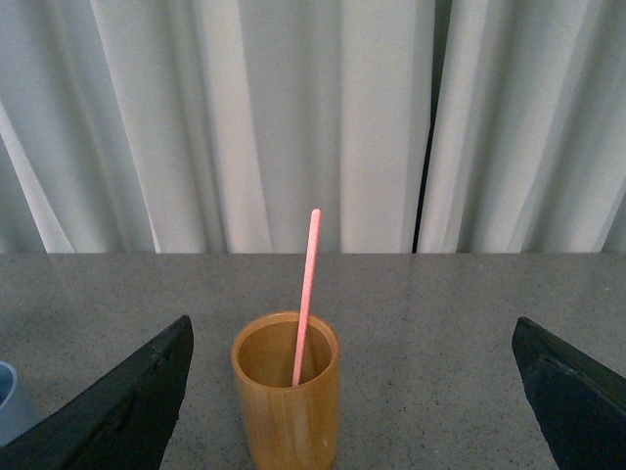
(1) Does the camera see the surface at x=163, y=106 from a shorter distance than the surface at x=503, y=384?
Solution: No.
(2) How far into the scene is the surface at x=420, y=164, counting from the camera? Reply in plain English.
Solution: The surface at x=420, y=164 lies at roughly 59.5 cm from the camera.
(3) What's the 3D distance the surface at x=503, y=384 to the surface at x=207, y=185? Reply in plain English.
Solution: The surface at x=503, y=384 and the surface at x=207, y=185 are 51.0 cm apart.
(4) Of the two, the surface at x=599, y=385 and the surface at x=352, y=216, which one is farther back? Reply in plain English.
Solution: Of the surface at x=599, y=385 and the surface at x=352, y=216, the more remote from the camera is the surface at x=352, y=216.
